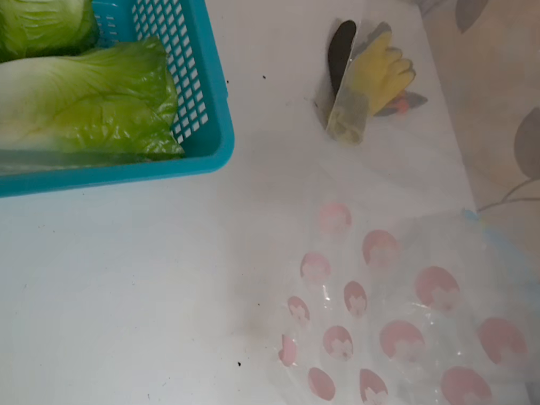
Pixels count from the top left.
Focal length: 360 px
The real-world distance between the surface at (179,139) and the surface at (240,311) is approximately 7.4 in.
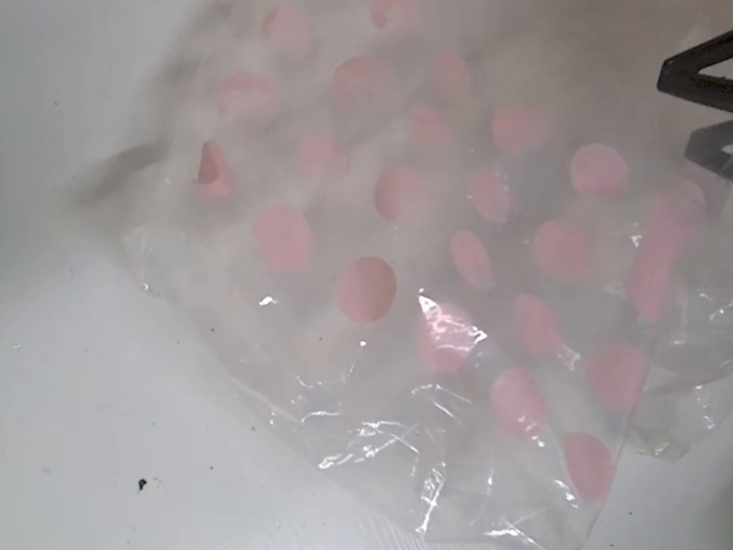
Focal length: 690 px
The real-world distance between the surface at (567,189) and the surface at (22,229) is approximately 11.8 in.
